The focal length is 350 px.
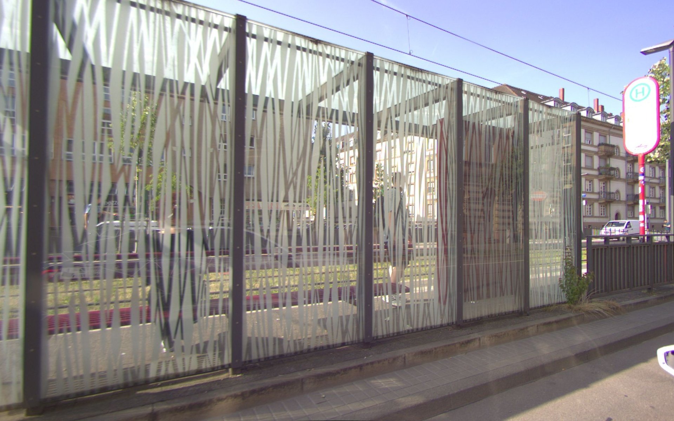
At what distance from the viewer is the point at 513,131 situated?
174 inches

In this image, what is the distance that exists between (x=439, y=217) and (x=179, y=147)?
2.70 meters

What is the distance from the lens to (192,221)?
2624 mm

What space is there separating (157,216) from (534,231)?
4.37m

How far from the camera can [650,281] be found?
6352 mm

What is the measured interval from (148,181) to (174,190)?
0.18 metres

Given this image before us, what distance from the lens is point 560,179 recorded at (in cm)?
487

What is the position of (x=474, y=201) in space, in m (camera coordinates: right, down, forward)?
(1.63, -0.13, 4.18)

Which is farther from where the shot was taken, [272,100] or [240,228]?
[272,100]

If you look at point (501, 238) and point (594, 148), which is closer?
point (501, 238)

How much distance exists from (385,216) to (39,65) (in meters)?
3.03

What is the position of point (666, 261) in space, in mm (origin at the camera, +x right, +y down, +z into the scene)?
(5978, 861, 6318)

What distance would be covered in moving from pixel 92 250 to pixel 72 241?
143 mm

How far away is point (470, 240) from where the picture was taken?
4115 mm

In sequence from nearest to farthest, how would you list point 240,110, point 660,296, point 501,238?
point 240,110
point 501,238
point 660,296

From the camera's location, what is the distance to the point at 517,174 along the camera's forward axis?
4403mm

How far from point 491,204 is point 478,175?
43 centimetres

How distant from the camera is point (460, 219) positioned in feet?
13.4

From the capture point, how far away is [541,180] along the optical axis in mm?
4603

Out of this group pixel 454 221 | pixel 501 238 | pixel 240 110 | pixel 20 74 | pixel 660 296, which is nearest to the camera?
pixel 20 74

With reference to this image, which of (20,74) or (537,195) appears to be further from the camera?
(537,195)

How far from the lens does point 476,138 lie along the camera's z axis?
4140 mm

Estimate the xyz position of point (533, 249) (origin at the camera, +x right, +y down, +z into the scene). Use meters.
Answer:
(2.51, 0.46, 4.49)
